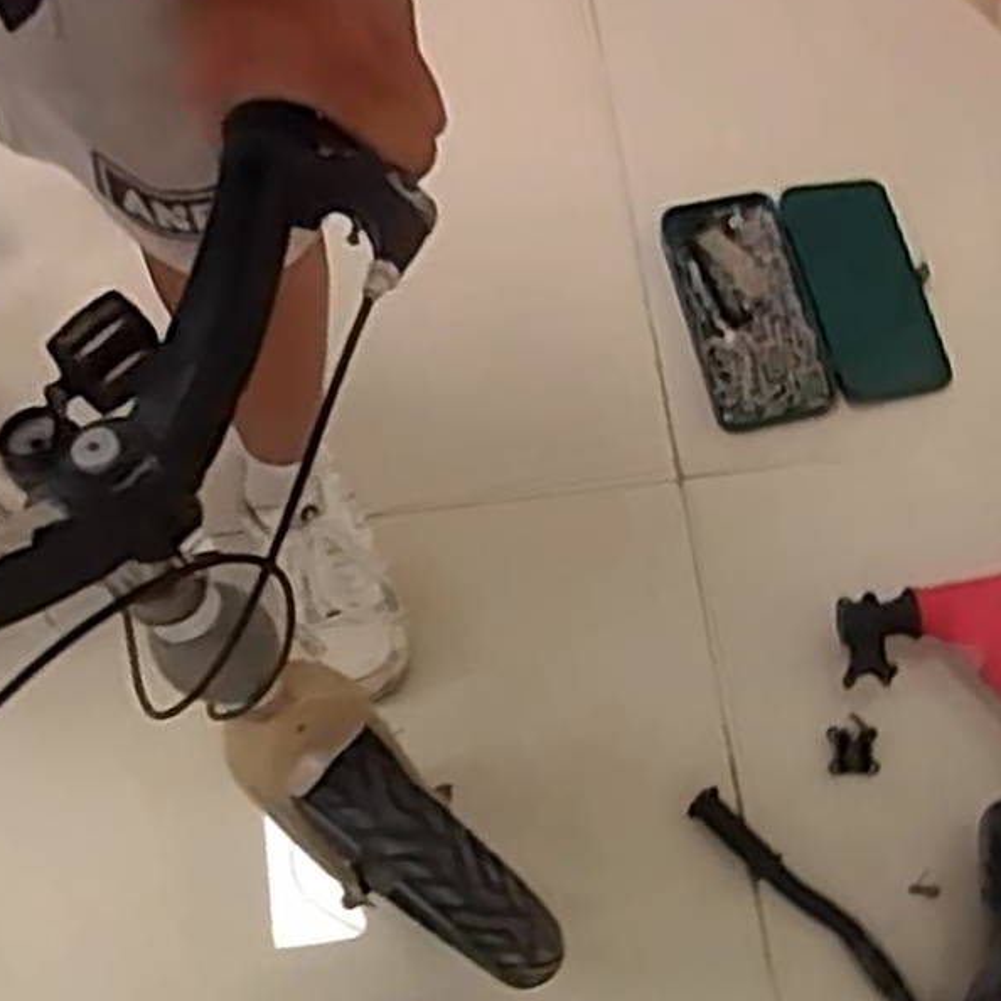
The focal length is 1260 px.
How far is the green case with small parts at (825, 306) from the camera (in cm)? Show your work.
Edges: (686, 324), (926, 275)
Actual span ≈ 23.9 cm
Apparent span = √((926 - 686)² + (324 - 275)²) = 245 px
Depth = focal length × actual span / apparent span = 1260 × 23.9 / 245 = 122.9 cm
